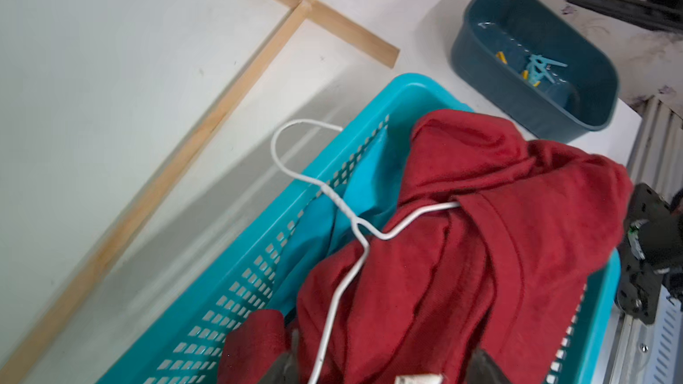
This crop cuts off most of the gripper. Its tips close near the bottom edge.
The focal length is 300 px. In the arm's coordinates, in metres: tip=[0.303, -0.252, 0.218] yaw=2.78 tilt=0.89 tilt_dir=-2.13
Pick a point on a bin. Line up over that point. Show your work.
Bin: at (507, 97)
Going straight down, the gripper lands at: (351, 352)
Gap right in the picture ≈ 0.223 m
Gap up in the picture ≈ 0.296 m
Picture right, in the arm's axes = (cos(yaw), sin(yaw)) = (cos(2.78), sin(2.78)) = (-0.935, 0.354)
Picture up, in the arm's axes = (-sin(yaw), cos(yaw)) = (-0.354, -0.935)
Move = gap right × picture right + gap up × picture up = 0.223 × (-0.935, 0.354) + 0.296 × (-0.354, -0.935) = (-0.313, -0.198) m
New position = tip + move = (0.303, -0.252) + (-0.313, -0.198) = (-0.010, -0.450) m
Distance to move = √((-0.313)² + (-0.198)²) = 0.370 m
Lined up to begin with (within 0.02 m)? 0.370 ≥ 0.02, so no
